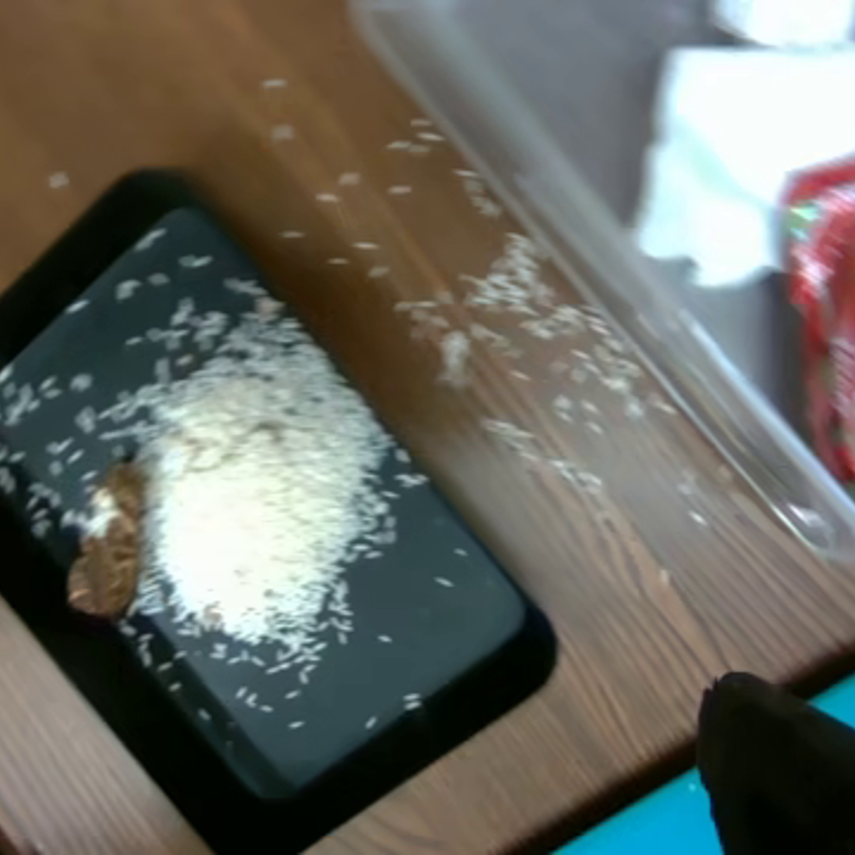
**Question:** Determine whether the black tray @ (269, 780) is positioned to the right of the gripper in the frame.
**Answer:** no

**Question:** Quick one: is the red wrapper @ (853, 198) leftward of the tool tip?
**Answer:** no

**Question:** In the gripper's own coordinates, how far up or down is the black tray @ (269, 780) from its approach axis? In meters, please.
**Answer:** 0.251 meters down

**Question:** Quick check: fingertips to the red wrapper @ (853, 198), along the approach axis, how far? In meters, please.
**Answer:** around 0.214 meters

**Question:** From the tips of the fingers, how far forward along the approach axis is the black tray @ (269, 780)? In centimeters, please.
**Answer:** around 19.6 centimeters

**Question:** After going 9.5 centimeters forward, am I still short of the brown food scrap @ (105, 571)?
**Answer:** yes

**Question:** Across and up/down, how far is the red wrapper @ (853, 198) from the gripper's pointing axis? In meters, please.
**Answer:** 0.186 meters to the right and 0.026 meters up

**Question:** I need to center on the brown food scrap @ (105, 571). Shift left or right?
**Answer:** left

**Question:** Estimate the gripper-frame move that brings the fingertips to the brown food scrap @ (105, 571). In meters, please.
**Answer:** 0.106 meters to the left, 0.141 meters down and 0.217 meters forward

